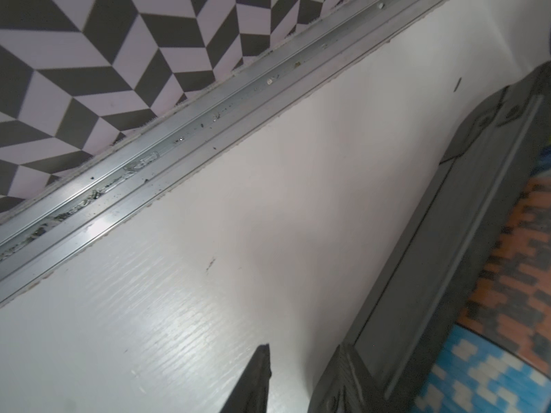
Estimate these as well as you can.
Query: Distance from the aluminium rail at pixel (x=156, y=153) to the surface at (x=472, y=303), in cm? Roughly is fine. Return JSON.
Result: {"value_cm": 20}
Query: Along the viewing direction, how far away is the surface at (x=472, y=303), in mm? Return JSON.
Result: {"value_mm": 91}
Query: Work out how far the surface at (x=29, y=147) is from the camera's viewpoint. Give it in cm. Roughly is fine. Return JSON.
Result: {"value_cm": 14}
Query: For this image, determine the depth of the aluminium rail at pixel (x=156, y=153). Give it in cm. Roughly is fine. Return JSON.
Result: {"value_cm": 17}
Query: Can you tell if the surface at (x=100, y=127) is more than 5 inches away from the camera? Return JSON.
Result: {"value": true}
